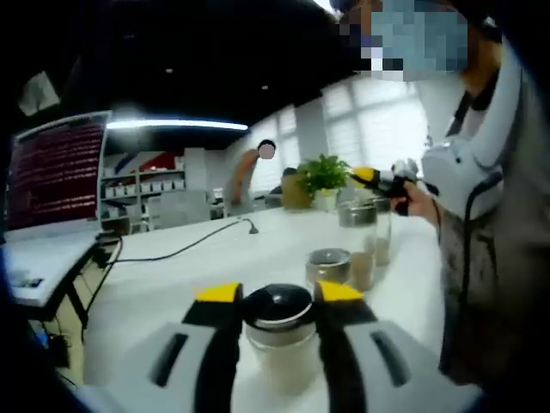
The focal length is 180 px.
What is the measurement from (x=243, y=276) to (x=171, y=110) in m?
3.782

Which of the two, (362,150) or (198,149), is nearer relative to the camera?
(362,150)

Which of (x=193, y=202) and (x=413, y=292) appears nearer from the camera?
(x=413, y=292)

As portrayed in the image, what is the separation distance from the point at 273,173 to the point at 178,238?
11.675 ft

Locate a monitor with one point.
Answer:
(56, 170)

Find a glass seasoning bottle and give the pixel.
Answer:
(278, 331)

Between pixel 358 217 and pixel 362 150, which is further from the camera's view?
pixel 362 150

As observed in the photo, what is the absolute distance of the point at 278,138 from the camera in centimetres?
384.9

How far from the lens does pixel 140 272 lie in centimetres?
30.9

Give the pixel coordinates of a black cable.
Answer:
(176, 253)

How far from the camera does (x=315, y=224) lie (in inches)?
28.20

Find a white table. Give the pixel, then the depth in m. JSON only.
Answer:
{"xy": [198, 267], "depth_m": 0.362}

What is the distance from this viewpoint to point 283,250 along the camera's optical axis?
1.458ft

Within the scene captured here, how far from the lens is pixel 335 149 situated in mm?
2845

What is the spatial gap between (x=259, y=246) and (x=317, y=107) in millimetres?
3186

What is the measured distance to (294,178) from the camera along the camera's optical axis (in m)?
1.291

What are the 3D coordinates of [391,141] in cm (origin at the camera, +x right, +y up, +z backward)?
(162.2, 90.2, -209.4)

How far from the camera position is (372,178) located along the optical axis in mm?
368

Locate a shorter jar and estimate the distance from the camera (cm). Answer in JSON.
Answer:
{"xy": [327, 266], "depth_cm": 14.0}

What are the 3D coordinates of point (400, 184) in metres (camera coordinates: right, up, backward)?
(0.286, 0.046, -0.351)

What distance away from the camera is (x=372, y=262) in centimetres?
21.3

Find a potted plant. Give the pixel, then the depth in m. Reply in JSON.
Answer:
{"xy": [322, 179], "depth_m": 1.126}

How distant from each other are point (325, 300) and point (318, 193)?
42.19 inches
